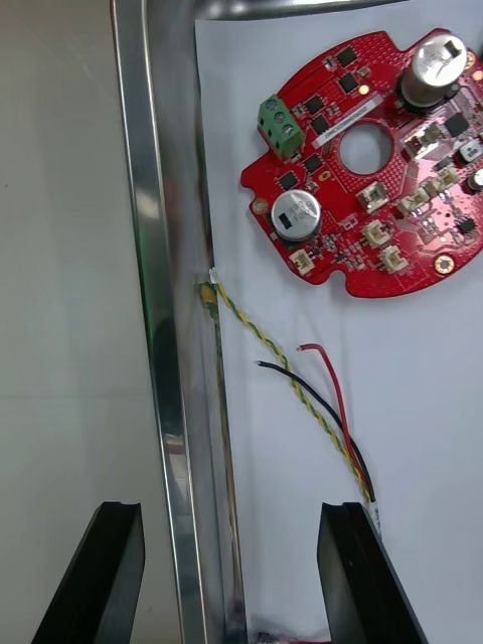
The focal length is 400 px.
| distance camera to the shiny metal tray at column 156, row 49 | 11.9 centimetres |
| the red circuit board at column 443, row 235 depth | 13.6 centimetres |
